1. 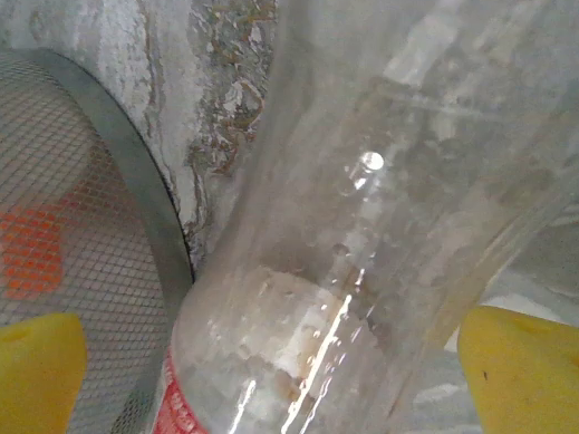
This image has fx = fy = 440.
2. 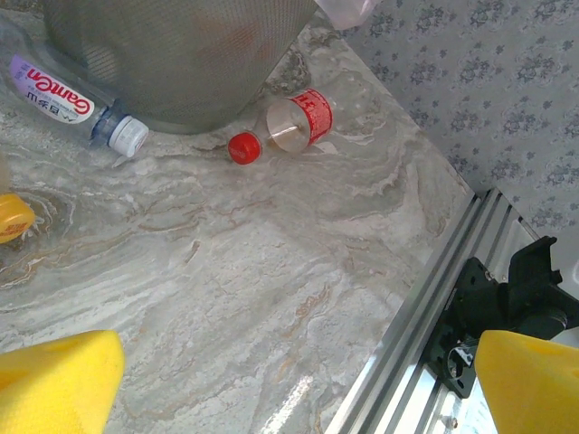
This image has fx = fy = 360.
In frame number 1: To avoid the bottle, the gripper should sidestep left.
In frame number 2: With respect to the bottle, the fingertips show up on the right side of the frame.
